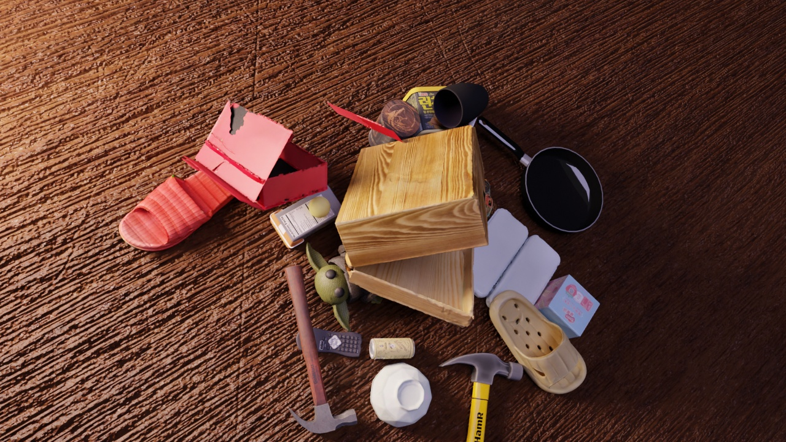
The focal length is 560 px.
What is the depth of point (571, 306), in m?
1.146
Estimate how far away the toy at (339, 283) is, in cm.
106.3
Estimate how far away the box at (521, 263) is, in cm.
120.1
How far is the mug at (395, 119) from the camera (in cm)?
116.7
